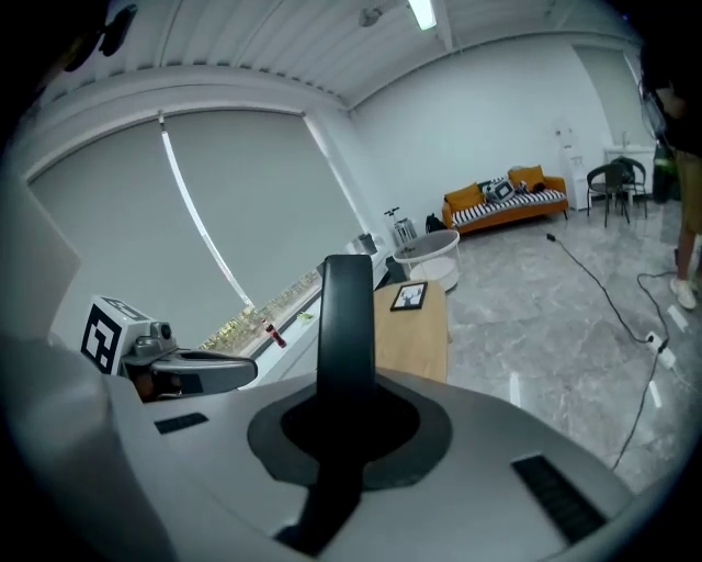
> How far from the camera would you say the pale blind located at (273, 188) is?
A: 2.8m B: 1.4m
B
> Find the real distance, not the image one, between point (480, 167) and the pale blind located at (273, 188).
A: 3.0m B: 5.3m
A
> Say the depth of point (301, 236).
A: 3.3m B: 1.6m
B
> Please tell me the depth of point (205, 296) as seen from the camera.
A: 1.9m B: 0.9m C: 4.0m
B
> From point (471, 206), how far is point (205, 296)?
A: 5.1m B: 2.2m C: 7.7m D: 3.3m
D
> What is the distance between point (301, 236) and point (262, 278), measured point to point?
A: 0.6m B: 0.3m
A
